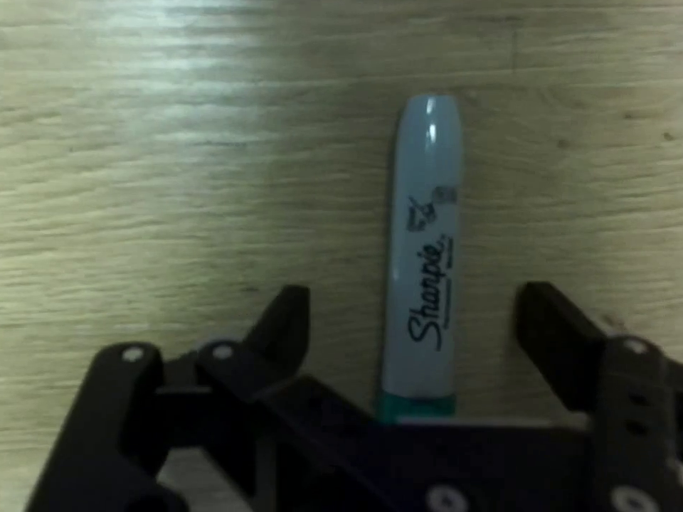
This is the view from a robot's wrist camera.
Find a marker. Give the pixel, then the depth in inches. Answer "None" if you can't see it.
(425, 284), 6.1 inches
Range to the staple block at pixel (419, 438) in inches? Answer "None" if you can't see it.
None
